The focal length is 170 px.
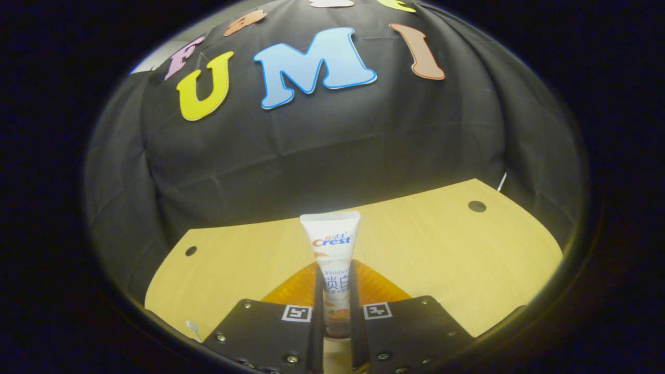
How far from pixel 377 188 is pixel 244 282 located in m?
0.472

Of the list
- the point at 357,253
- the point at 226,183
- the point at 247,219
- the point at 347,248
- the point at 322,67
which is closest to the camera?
the point at 347,248

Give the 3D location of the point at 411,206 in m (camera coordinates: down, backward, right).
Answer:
(0.046, -0.408, 0.209)

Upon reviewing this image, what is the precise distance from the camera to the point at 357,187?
51.8 cm

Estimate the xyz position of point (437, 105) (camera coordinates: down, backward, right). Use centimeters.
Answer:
(-32.1, -40.0, 34.4)

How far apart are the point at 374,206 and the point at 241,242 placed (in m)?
0.386

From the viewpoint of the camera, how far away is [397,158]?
477 mm

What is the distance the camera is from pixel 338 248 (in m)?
0.121

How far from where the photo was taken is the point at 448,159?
47.9 centimetres

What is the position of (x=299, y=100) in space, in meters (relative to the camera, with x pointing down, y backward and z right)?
(-0.297, -0.407, -0.098)

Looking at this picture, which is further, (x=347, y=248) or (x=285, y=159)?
(x=285, y=159)

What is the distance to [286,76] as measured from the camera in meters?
0.371

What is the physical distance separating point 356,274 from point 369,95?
481mm

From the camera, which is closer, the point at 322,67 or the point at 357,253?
the point at 357,253

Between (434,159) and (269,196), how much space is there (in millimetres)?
578

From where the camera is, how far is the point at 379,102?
0.402m

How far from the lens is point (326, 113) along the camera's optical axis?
42.3cm

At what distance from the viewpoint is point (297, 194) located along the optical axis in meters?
0.531

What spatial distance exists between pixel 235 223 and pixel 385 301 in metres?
0.672

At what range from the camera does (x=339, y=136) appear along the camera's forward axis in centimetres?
45.2

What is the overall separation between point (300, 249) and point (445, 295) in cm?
30.5

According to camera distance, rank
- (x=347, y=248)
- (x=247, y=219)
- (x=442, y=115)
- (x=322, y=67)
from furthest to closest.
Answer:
(x=247, y=219)
(x=442, y=115)
(x=322, y=67)
(x=347, y=248)

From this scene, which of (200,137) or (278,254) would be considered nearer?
(278,254)
